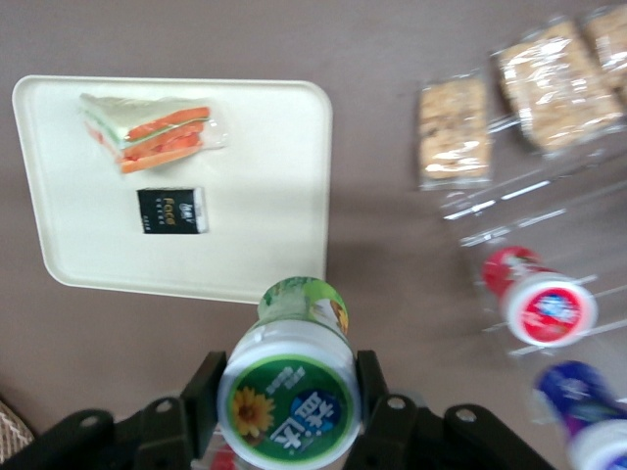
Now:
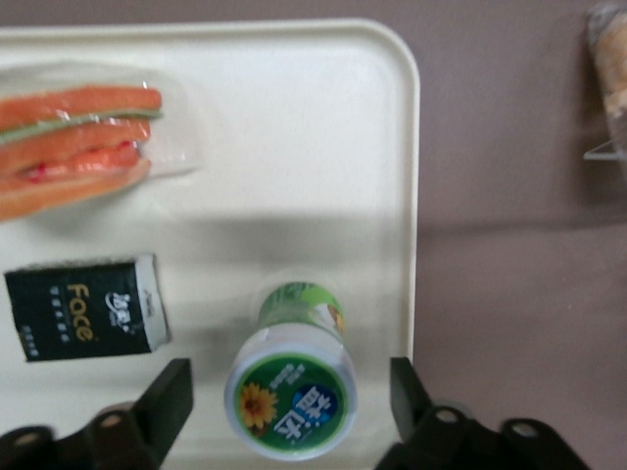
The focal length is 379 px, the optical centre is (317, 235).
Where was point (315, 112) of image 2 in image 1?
[282, 123]
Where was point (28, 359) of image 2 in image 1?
[145, 232]
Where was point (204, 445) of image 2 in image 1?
[221, 287]
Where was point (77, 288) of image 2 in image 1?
[168, 199]
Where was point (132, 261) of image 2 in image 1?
[192, 189]
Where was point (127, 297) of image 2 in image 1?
[190, 205]
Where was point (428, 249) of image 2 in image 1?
[337, 196]
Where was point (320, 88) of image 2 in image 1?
[285, 111]
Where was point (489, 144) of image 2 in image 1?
[369, 144]
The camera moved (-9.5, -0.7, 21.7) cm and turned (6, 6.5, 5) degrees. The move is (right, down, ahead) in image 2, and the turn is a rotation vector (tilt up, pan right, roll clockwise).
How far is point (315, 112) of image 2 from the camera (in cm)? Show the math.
Match in image 1: (282, 123)
Lens distortion: small
With the camera's turn undone = (282, 123) rotated by (-6, -6.5, -5) degrees = (231, 169)
Disparity in x = 231 − 315 = -84 px
Pixels from centre = 231 − 317 = -86 px
Depth = (focal length × move right − pixels from centre × move ahead) ÷ disparity = (379 × (-9.5) − (-86) × 21.7) ÷ (-84) = (-3600.5 − (-1866.2)) ÷ (-84) = -1734.3 ÷ (-84) = 20.6 cm
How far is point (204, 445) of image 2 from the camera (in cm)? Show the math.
Match in image 1: (221, 287)
Lens distortion: small
With the camera's turn undone = (221, 287) rotated by (-6, -6.5, -5) degrees = (178, 342)
Disparity in y = 342 − 445 = -103 px
Pixels from centre = 342 − 235 = 107 px
Depth = (focal length × move down − pixels from centre × move ahead) ÷ disparity = (379 × (-0.7) − 107 × 21.7) ÷ (-103) = (-265.3 − 2321.9) ÷ (-103) = -2587.2 ÷ (-103) = 25.1 cm
